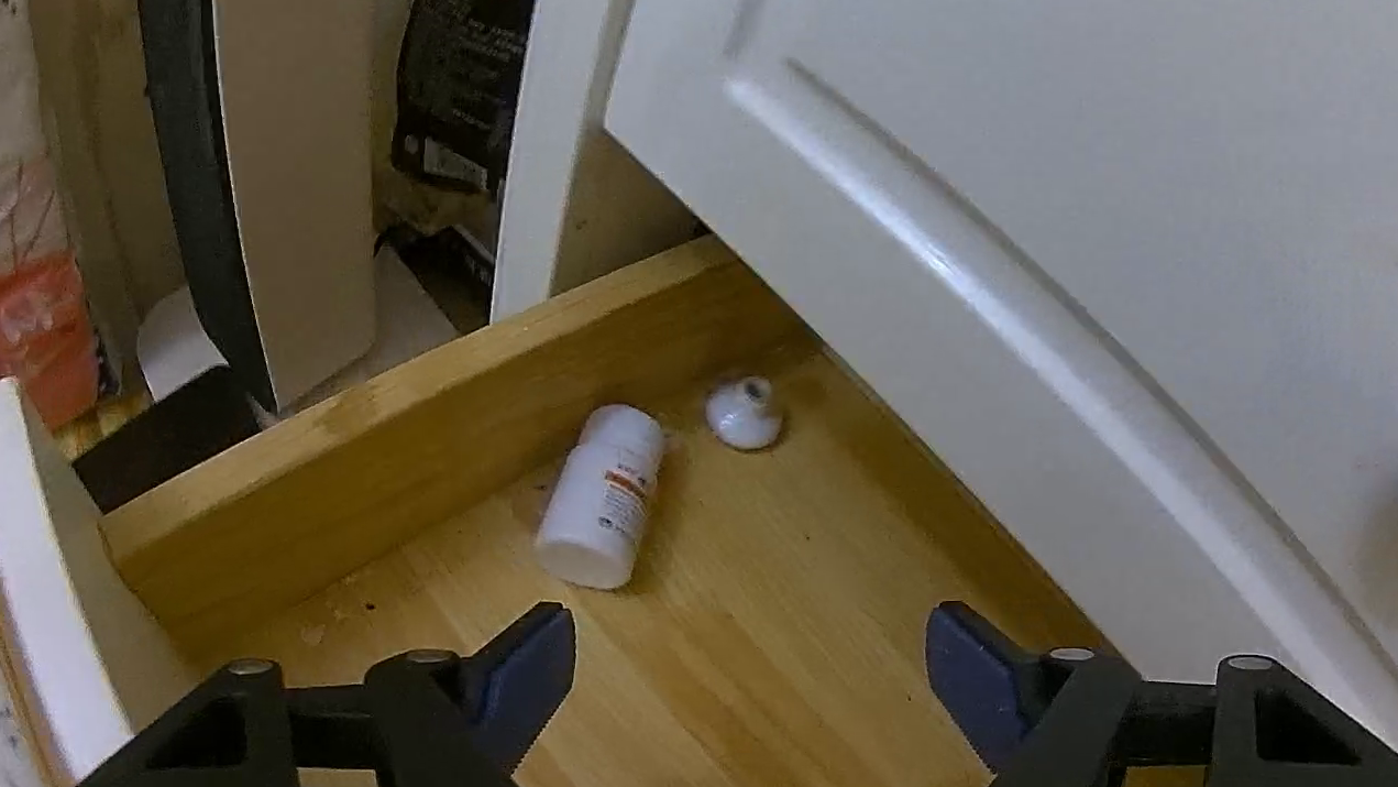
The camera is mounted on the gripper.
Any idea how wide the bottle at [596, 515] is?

3.0 centimetres

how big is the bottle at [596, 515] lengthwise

My estimate is 6.2 centimetres.

